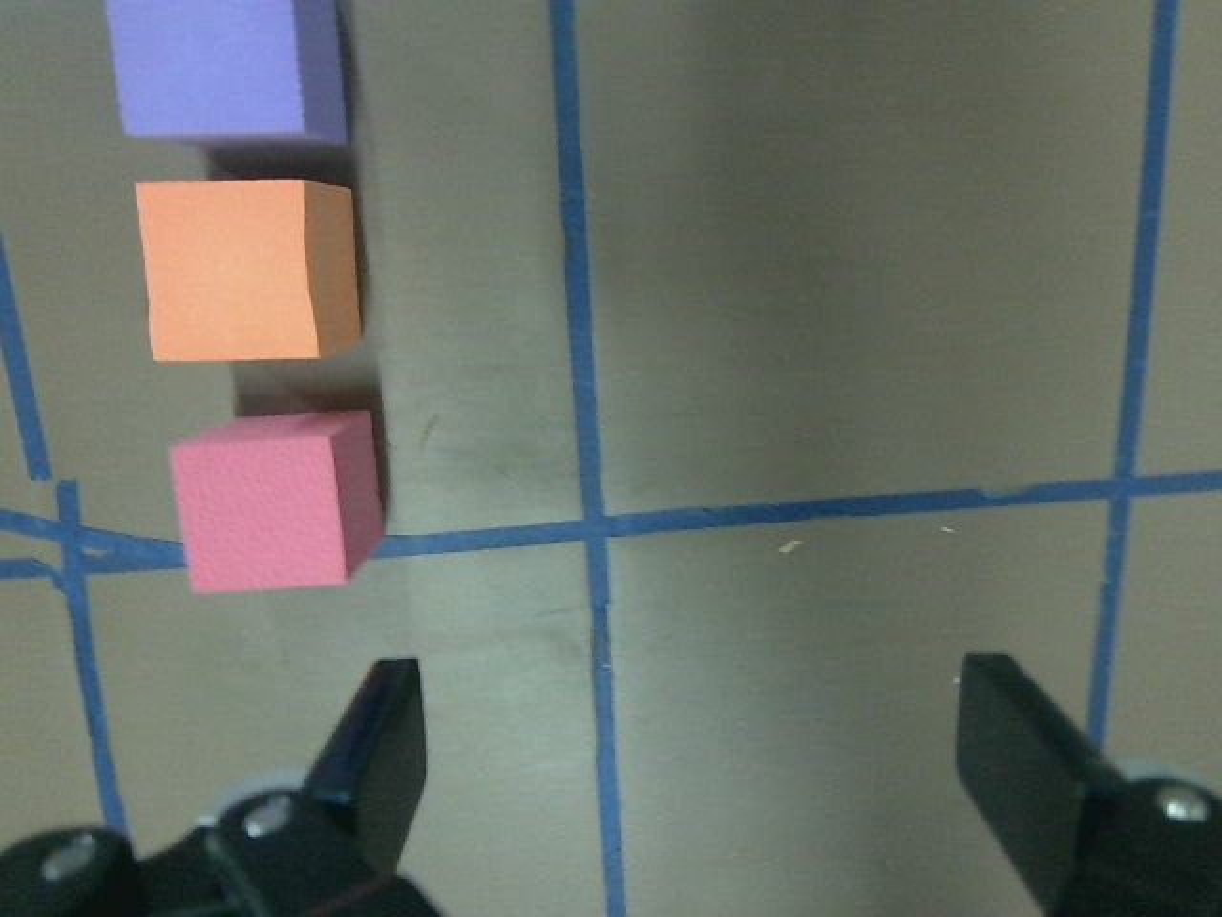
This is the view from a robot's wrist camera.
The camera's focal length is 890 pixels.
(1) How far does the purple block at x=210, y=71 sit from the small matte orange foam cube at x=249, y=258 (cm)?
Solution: 6.1 cm
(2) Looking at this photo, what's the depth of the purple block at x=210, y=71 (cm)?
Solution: 29.5 cm
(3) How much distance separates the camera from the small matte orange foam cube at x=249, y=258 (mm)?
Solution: 311 mm
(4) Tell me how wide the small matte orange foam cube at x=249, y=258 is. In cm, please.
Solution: 7.6 cm
